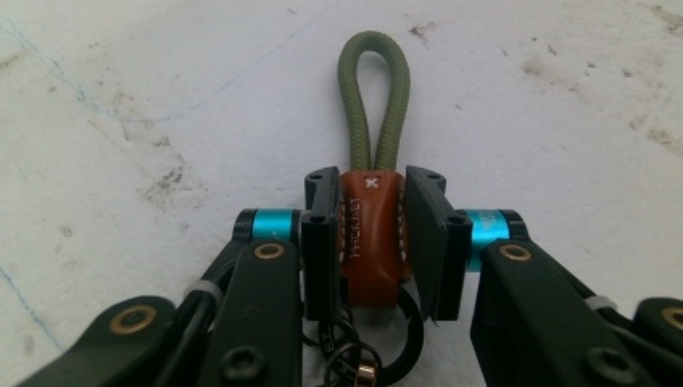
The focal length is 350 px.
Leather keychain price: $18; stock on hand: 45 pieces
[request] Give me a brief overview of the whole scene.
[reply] A black gripper with bright blue metallic parts holds a brown leather piece between its two jaws. A green cord loop extends from the top of the leather, and dark rings hang below it. Behind everything is a pale, scuffed surface.
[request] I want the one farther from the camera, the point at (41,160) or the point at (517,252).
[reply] the point at (41,160)
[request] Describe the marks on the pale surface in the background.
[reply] Dark smudges and thin blue lines
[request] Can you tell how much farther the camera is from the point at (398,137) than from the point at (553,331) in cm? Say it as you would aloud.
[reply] six centimetres
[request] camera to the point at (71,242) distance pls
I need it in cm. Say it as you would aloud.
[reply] eleven centimetres
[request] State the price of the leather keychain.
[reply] The leather keychain costs $18.
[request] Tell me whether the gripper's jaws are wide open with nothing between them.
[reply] No, they're holding something.
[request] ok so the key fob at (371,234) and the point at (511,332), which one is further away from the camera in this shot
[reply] the key fob at (371,234)
